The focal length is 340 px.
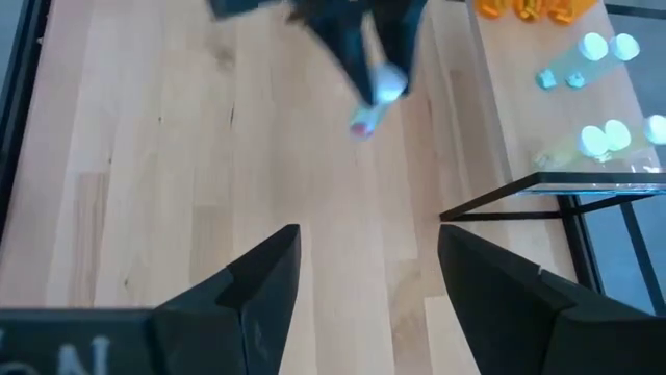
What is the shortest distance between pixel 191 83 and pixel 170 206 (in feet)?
0.555

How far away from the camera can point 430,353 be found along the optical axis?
41.6cm

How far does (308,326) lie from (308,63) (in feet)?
1.184

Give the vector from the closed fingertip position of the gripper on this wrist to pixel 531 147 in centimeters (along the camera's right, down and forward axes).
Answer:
(19.7, -5.9, 23.8)

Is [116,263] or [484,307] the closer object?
[484,307]

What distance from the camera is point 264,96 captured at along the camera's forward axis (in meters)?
0.465

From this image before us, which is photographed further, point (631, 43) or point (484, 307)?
point (631, 43)

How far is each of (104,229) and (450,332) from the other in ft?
1.430

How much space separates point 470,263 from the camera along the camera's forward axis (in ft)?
0.272

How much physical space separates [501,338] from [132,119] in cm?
46.7

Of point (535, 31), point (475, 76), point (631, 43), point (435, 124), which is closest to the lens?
point (631, 43)

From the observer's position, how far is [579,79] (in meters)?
0.379

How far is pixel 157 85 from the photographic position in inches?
17.24

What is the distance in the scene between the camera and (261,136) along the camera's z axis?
0.447m

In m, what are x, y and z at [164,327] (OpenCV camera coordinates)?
(-0.019, 0.016, 0.037)

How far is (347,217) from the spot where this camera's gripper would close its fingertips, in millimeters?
333

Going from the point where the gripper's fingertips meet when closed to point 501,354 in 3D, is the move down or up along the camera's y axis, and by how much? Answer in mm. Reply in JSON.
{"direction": "down", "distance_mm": 18}

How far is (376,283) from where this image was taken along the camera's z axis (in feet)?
1.395

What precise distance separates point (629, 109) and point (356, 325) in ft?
1.355

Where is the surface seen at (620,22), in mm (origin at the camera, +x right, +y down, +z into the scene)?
(1758, -999, 2025)

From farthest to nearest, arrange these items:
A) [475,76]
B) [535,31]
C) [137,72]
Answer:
[475,76] → [137,72] → [535,31]

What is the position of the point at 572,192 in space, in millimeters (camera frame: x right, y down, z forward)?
(240, 6, 332)

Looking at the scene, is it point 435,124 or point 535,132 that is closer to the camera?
point 535,132

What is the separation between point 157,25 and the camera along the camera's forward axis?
0.462 m

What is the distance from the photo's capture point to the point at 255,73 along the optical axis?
47.1 cm

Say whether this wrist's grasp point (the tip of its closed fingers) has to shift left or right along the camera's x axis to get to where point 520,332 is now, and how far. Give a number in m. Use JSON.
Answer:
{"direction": "right", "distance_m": 0.026}

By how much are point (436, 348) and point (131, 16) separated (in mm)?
600
